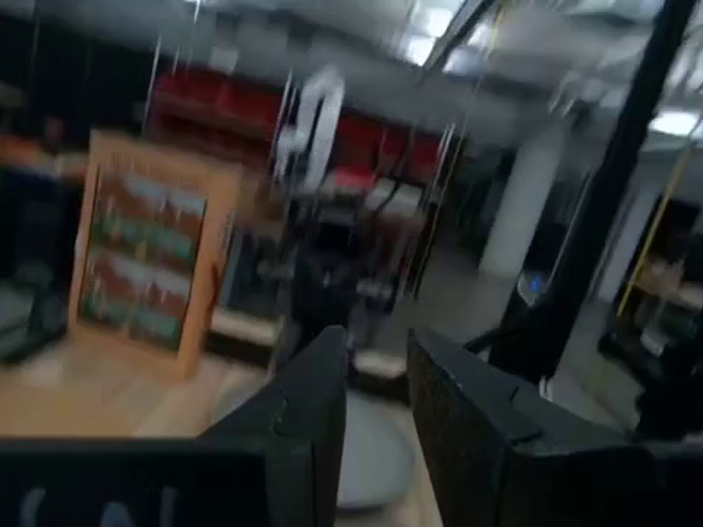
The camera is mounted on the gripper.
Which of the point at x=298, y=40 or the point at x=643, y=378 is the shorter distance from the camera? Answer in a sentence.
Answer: Out of the point at x=298, y=40 and the point at x=643, y=378, closest to the camera is the point at x=643, y=378.
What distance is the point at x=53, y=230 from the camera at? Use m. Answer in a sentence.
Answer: The scene depth at the point at x=53, y=230 is 2.68 m.
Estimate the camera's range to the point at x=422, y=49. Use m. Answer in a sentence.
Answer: In this image, the depth of the point at x=422, y=49 is roughly 4.52 m.
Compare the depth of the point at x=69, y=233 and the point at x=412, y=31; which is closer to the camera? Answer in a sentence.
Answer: Of the point at x=69, y=233 and the point at x=412, y=31, the lower depth value goes to the point at x=69, y=233.
